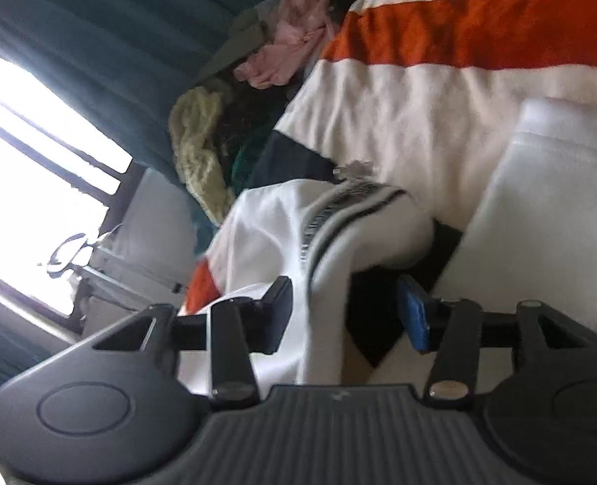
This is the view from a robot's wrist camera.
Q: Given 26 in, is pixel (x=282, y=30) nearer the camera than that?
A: no
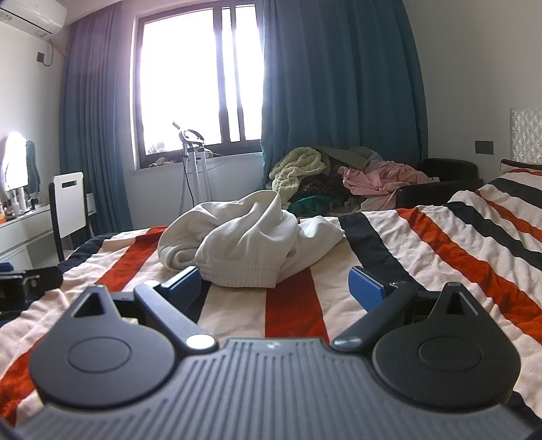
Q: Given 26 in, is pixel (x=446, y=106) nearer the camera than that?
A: no
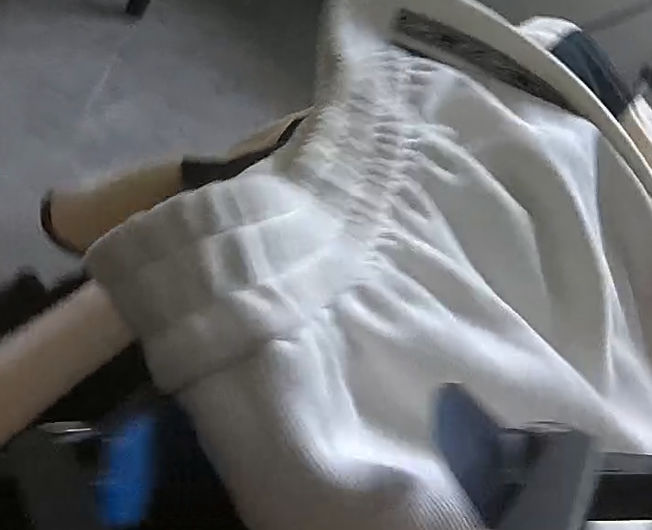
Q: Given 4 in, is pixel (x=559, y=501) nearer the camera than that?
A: yes
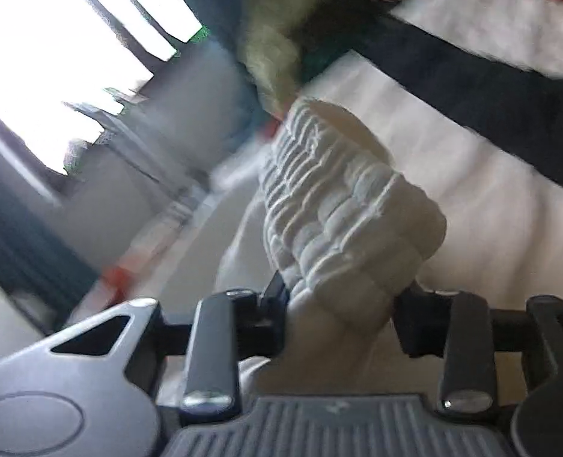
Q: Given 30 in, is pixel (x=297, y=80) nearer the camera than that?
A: no
